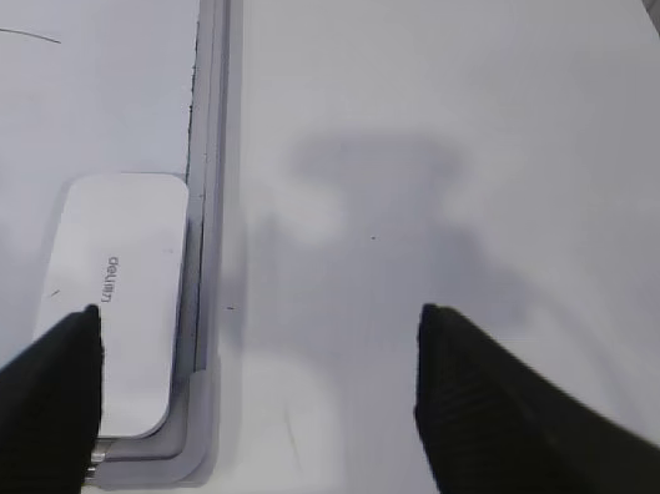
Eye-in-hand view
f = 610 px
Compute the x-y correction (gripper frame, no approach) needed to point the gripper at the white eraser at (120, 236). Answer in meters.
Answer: 0.063 to the left; 0.055 down
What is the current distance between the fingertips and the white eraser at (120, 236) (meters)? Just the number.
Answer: 0.186
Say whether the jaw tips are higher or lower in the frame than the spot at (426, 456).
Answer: higher
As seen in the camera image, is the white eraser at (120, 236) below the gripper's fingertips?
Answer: no
